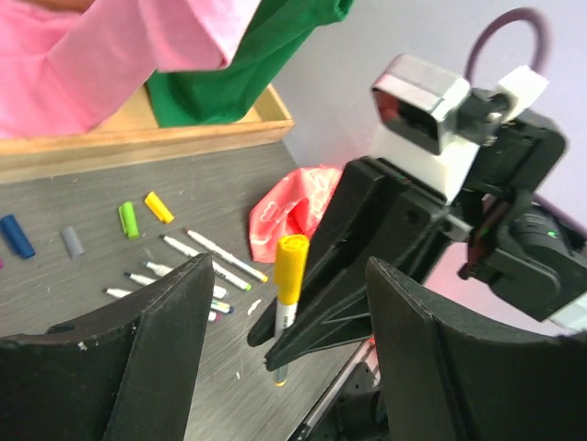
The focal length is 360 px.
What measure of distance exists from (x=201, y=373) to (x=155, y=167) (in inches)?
10.28

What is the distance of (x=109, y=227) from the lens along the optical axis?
38.9 centimetres

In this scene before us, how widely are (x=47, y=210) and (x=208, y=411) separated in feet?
0.850

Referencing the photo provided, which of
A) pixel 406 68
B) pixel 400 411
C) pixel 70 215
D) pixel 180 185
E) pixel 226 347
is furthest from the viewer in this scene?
pixel 180 185

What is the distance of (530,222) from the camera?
271mm

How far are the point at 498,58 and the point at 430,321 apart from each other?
23.79 inches

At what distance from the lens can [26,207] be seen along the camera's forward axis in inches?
13.37

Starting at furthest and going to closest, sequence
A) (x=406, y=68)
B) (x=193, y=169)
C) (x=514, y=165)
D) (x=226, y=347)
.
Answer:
(x=193, y=169), (x=226, y=347), (x=514, y=165), (x=406, y=68)

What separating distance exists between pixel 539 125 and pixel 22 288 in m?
0.415

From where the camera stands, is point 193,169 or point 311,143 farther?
point 311,143

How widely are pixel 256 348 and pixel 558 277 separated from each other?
1.081 ft

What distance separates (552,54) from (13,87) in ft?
2.218

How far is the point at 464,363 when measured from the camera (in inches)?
2.41

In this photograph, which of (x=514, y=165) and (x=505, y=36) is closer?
(x=514, y=165)

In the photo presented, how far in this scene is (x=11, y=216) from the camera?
0.319 metres

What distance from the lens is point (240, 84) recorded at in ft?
1.609

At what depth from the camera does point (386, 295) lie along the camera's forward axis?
110mm

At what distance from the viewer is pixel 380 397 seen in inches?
17.89

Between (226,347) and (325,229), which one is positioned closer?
(325,229)

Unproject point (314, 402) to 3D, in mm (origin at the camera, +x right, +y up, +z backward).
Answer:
(28, -240, -473)

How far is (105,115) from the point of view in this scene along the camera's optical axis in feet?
1.227

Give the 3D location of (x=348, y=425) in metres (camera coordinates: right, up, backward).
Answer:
(0.071, -0.263, -0.458)

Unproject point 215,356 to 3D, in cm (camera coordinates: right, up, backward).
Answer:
(-8.8, -15.3, -40.6)
